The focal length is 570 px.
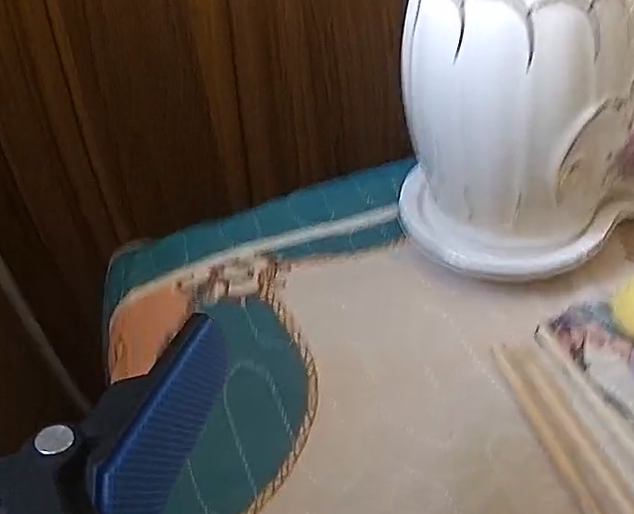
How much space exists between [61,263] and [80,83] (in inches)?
7.35

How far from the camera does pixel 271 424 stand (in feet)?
0.659

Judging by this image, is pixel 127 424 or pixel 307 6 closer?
pixel 127 424

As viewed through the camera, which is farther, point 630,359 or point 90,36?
point 90,36

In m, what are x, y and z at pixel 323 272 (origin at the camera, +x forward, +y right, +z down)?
(0.259, 0.003, 0.007)

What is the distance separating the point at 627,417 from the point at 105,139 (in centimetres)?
44.5

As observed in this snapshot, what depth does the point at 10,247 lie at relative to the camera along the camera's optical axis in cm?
51.1

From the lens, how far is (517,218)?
0.700ft

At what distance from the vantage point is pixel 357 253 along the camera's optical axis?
266 mm

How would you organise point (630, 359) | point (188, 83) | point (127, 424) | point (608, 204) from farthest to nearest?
point (188, 83)
point (608, 204)
point (630, 359)
point (127, 424)

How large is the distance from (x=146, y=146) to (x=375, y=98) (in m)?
0.212

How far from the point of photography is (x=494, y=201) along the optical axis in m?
0.209

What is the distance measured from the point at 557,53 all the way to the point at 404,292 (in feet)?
0.398

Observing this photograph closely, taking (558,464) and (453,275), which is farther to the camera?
(453,275)

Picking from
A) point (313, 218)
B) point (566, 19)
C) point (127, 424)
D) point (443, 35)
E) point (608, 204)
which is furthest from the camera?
point (313, 218)

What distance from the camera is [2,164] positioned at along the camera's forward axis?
46.0 centimetres

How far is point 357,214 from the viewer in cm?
28.8

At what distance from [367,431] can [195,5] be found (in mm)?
360

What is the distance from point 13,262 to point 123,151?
175mm

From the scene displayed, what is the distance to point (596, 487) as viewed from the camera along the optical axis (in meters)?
0.162

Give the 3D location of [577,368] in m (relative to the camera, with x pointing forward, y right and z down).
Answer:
(0.200, 0.097, 0.046)

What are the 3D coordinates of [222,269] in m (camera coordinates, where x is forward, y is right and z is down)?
(0.265, -0.044, 0.006)

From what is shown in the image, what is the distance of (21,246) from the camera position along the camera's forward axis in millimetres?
512
